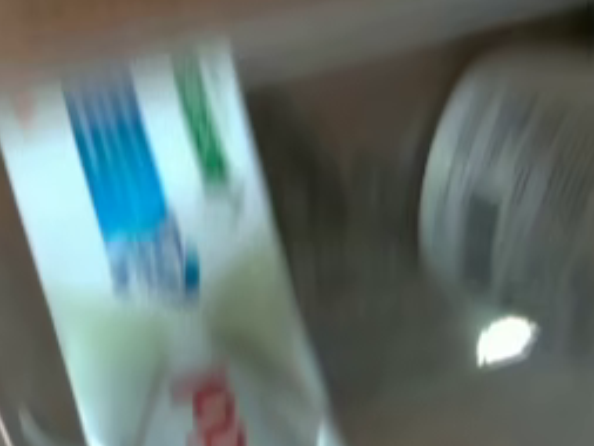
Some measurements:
[INFO] closer: the spot at (355, 421) or the spot at (85, 132): the spot at (85, 132)
[INFO] estimated depth of the spot at (480, 268): 18 centimeters
[INFO] range to the spot at (268, 414): 15 centimeters
[INFO] viewer distance to the spot at (125, 198): 15 centimeters
[INFO] spatial distance the spot at (412, 357) to the spot at (85, 132): 12 centimeters
